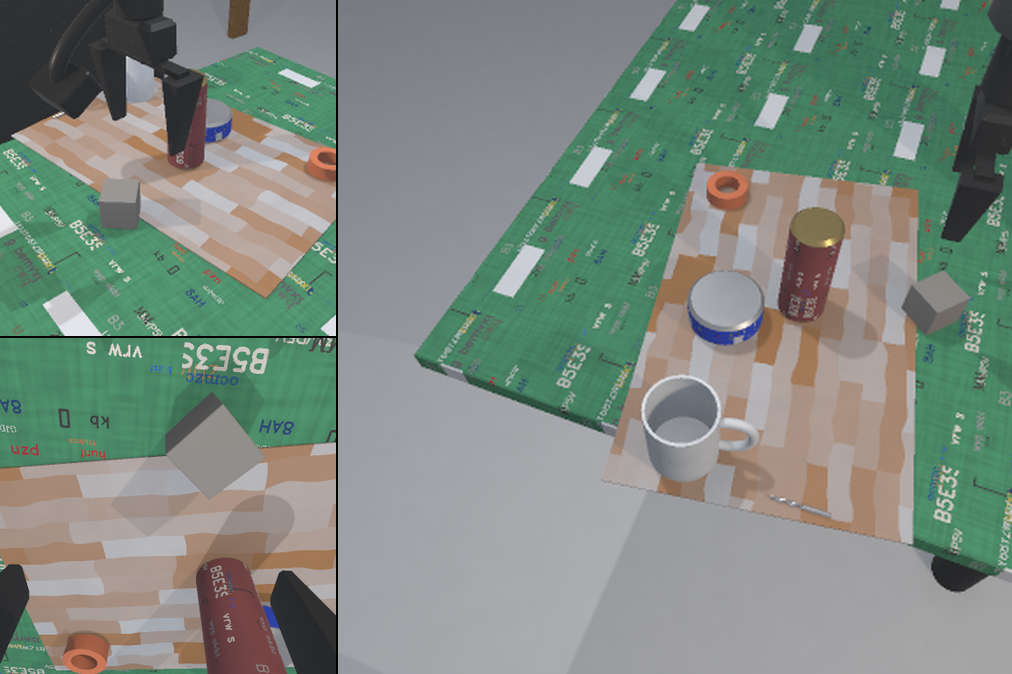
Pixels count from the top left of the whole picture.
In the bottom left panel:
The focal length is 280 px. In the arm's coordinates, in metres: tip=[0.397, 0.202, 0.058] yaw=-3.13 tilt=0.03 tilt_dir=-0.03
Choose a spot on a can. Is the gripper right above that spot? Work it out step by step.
Can: pixel (234, 622)
Spot straight below the gripper: (158, 454)
Gap right in the picture ≈ 0.061 m
Gap up in the picture ≈ -0.097 m
Picture right, in the arm's axes = (cos(yaw), sin(yaw)) = (cos(-3.13), sin(-3.13)) = (-1.000, -0.012)
Picture up, in the arm's axes = (-sin(yaw), cos(yaw)) = (0.012, -1.000)
Move = gap right · picture right + gap up · picture up = 0.061 · (-1.000, -0.012) + (-0.097) · (0.012, -1.000) = (-0.062, 0.096) m
Target = tip + move = (0.397, 0.202) + (-0.062, 0.096) = (0.335, 0.298) m
Distance to move = √((-0.062)² + 0.096²) = 0.114 m
Lined up (within 0.02 m)? 0.114 ≥ 0.02, so no
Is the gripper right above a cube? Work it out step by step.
Cube: pixel (211, 446)
Spot straight below the gripper: (158, 454)
Gap right in the picture ≈ 0.032 m
Gap up in the picture ≈ 0.023 m
Picture right, in the arm's axes = (cos(yaw), sin(yaw)) = (cos(-3.13), sin(-3.13)) = (-1.000, -0.012)
Picture up, in the arm's axes = (-sin(yaw), cos(yaw)) = (0.012, -1.000)
Move = gap right · picture right + gap up · picture up = 0.032 · (-1.000, -0.012) + 0.023 · (0.012, -1.000) = (-0.032, -0.023) m
Target = tip + move = (0.397, 0.202) + (-0.032, -0.023) = (0.365, 0.179) m
Distance to move = √((-0.032)² + (-0.023)²) = 0.039 m
Lined up (within 0.02 m)? 0.039 ≥ 0.02, so no
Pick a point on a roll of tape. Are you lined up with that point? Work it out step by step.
Roll of tape: pixel (88, 648)
Spot straight below the gripper: (158, 454)
Gap right in the picture ≈ -0.073 m
Gap up in the picture ≈ -0.230 m
Picture right, in the arm's axes = (cos(yaw), sin(yaw)) = (cos(-3.13), sin(-3.13)) = (-1.000, -0.012)
Picture up, in the arm's axes = (-sin(yaw), cos(yaw)) = (0.012, -1.000)
Move = gap right · picture right + gap up · picture up = -0.073 · (-1.000, -0.012) + (-0.230) · (0.012, -1.000) = (0.070, 0.231) m
Target = tip + move = (0.397, 0.202) + (0.070, 0.231) = (0.467, 0.433) m
Distance to move = √(0.070² + 0.231²) = 0.241 m
Lined up (within 0.02 m)? 0.241 ≥ 0.02, so no
